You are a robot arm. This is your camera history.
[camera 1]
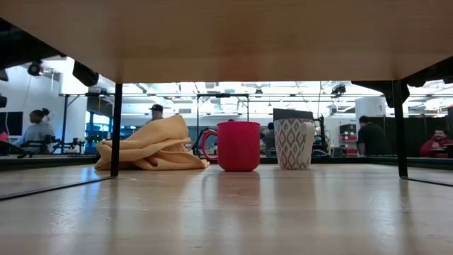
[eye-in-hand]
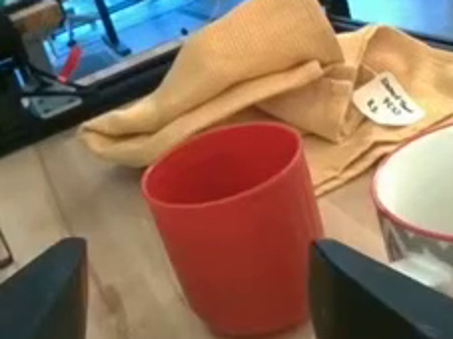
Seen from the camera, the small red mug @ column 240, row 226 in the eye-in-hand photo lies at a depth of 30.5 cm.
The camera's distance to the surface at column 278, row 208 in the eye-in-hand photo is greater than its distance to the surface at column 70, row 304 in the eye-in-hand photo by 22.5 cm.
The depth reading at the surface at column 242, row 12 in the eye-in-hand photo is 50.1 cm.
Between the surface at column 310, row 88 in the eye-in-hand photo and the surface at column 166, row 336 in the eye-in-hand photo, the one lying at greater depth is the surface at column 310, row 88 in the eye-in-hand photo.
